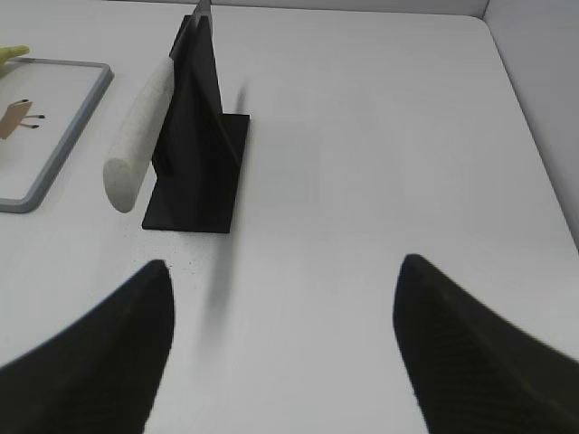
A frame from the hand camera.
If the gripper moves 130 mm in the direction it points, is it still short of the stand located at (x=199, y=153), or not? (Y/N) Answer: Y
Lateral shift needed to align the end effector with the stand located at (x=199, y=153)? A rough figure will do. Reply in plain English. Answer: The left-right offset of the stand located at (x=199, y=153) with respect to the end effector is 73 mm to the left.
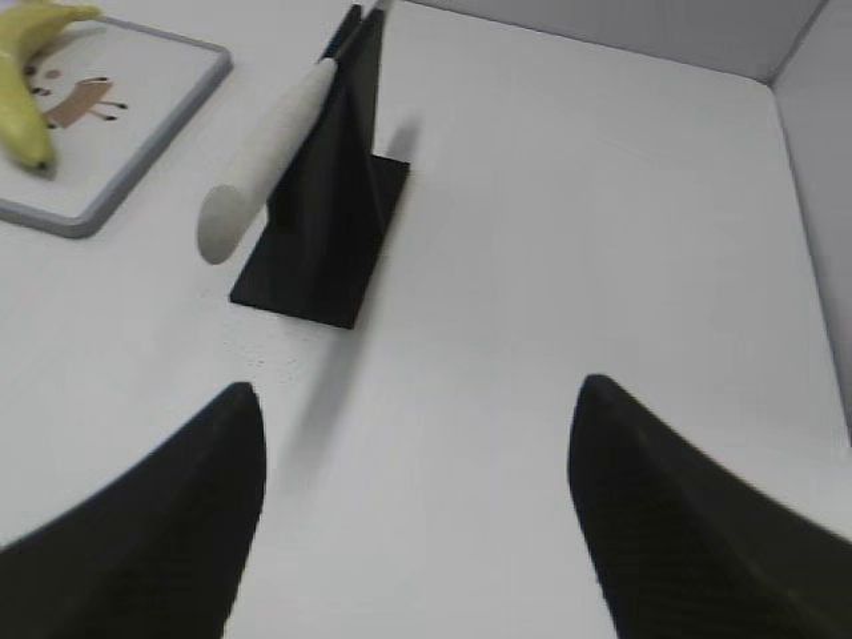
If the gripper moves 300 mm in the direction it points, is it still short of the white-handled knife, or not? (Y/N) Answer: N
Lateral shift needed to align the end effector with the white-handled knife? A rough figure will do. Reply in plain English. Answer: The left-right offset of the white-handled knife with respect to the end effector is 63 mm to the left.
